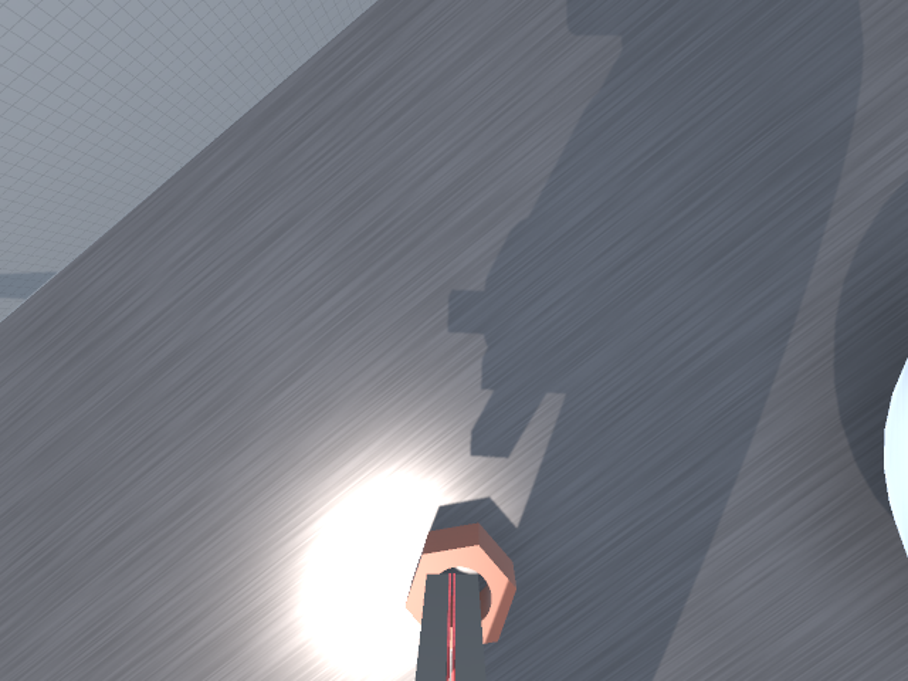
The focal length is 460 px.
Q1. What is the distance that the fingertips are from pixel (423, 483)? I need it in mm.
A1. 58

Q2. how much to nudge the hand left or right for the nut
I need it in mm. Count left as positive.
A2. -9

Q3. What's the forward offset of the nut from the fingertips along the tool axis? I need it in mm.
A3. 33

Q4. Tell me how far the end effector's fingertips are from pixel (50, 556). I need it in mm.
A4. 197

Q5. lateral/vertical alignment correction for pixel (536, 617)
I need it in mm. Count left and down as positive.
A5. -36, 47

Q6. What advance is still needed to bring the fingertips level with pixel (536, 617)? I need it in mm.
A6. 50

